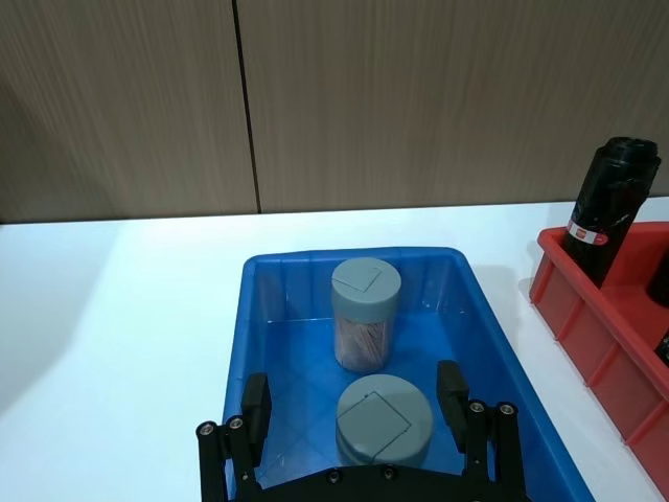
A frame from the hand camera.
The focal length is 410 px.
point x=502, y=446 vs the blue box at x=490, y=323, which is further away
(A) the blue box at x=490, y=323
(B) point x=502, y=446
A

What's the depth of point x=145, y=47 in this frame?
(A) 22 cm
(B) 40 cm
B

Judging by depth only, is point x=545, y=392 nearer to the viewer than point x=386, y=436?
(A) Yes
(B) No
B

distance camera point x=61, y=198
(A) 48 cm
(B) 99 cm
A

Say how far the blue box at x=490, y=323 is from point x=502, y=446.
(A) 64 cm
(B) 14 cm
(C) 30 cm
B

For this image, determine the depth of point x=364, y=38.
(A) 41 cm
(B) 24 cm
A

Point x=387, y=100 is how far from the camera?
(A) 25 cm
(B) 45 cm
B

